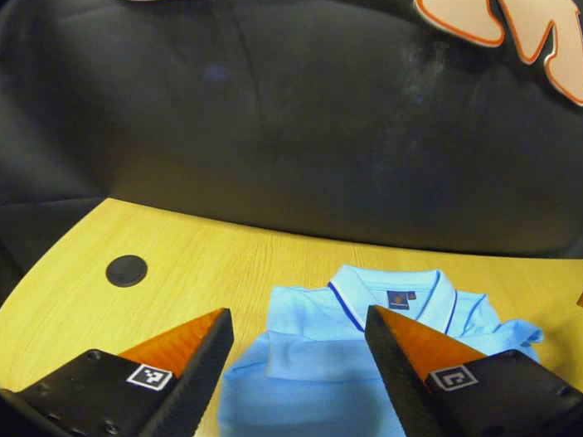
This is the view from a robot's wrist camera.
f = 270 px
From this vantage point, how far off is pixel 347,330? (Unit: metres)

0.212 metres

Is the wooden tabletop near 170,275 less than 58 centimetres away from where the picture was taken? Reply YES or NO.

YES

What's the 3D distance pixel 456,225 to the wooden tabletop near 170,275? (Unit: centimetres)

34.6 centimetres

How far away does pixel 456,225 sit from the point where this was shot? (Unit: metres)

0.298 metres

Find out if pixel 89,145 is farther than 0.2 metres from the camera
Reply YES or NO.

YES

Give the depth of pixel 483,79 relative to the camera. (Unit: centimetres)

18.7 centimetres

